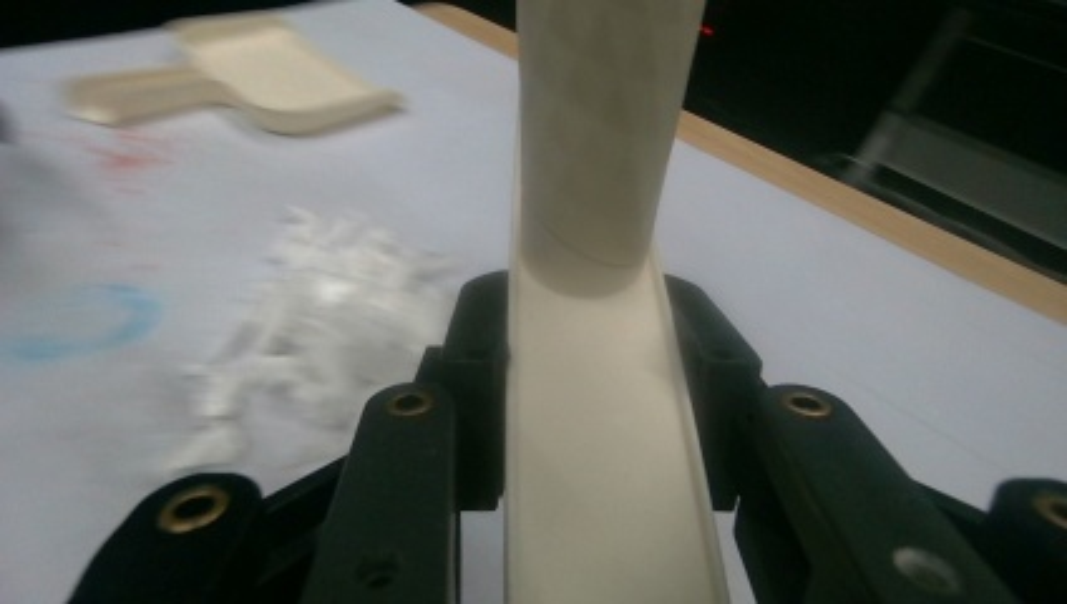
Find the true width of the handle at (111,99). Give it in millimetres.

Somewhere near 30 millimetres.

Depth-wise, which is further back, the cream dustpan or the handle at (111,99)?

The cream dustpan, by depth.

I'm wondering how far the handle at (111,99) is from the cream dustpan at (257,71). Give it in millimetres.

Looks like 108 millimetres.

